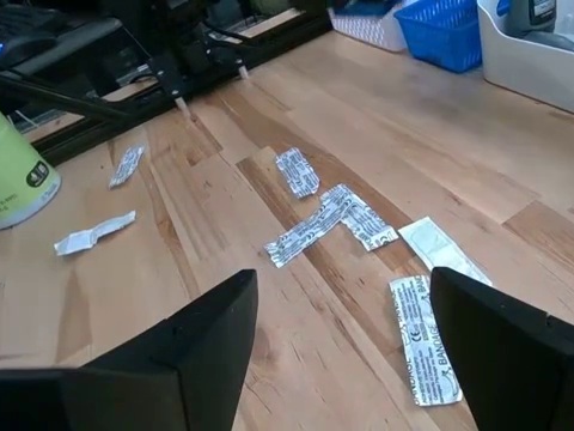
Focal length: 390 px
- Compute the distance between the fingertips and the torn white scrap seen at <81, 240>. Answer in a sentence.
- That's about 38.7 cm.
